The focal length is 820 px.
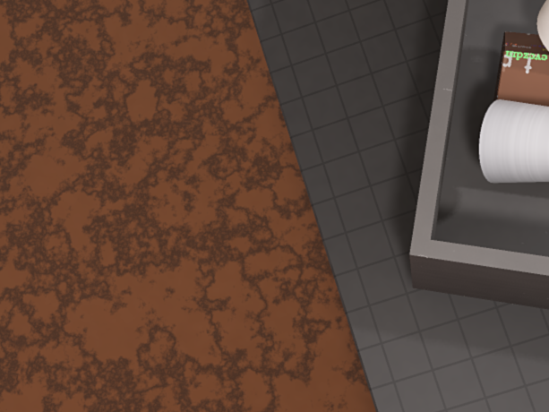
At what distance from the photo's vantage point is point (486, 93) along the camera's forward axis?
2.462 ft

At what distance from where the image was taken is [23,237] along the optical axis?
65.21 inches

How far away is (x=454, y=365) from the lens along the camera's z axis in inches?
27.67

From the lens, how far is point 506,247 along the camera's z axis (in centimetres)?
71.5

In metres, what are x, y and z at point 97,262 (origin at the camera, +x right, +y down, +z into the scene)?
(-0.348, 0.112, 1.616)

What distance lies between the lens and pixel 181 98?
1.666 meters

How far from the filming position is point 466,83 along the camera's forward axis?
2.480ft

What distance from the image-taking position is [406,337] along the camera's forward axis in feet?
2.348

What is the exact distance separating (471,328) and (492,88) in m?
0.220

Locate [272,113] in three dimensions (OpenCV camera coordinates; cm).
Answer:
(-0.3, -18.3, 162.5)

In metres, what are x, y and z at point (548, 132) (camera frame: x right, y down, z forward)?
(0.197, -0.053, 0.588)

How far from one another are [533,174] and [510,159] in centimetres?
2.0

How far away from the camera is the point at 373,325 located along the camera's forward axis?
0.723 metres

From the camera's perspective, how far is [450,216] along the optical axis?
0.730m
